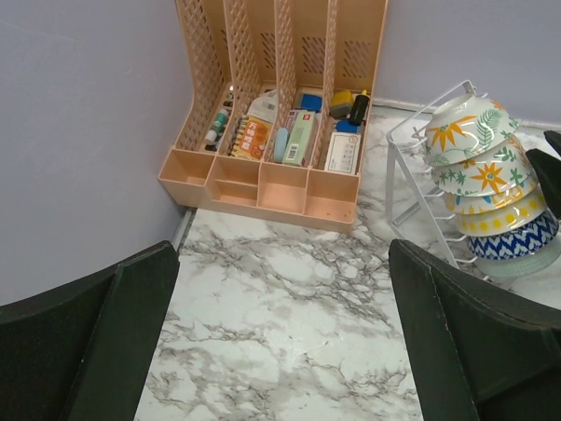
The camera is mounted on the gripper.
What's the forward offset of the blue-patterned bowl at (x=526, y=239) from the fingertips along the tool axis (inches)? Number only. 6.7
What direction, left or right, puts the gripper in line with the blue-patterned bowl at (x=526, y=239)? right
